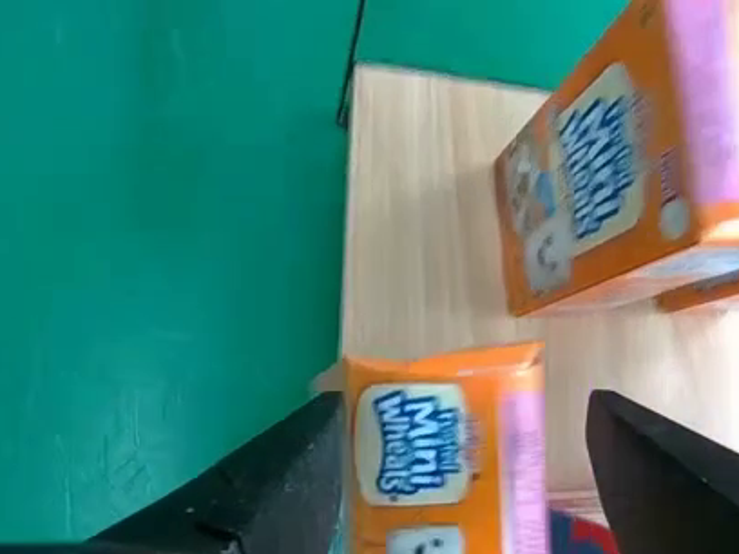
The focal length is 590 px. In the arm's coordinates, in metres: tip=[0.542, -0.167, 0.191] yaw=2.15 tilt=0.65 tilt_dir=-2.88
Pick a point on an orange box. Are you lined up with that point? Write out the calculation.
Orange box: pixel (444, 489)
Spot straight below the gripper: (480, 425)
Error right in the image ≈ -0.007 m
Error up in the image ≈ -0.011 m
Image right, in the arm's axes = (cos(yaw), sin(yaw)) = (cos(2.15), sin(2.15)) = (-0.547, 0.837)
Image up, in the arm's axes = (-sin(yaw), cos(yaw)) = (-0.837, -0.547)
Move = error right × image right + error up × image up = -0.007 × (-0.547, 0.837) + (-0.011) × (-0.837, -0.547) = (0.013, 0.000) m
Target = tip + move = (0.542, -0.167) + (0.013, 0.000) = (0.555, -0.167) m
Distance to move = √(0.013² + 0.000²) = 0.013 m
Lined up (within 0.02 m)? 0.013 < 0.02, so yes
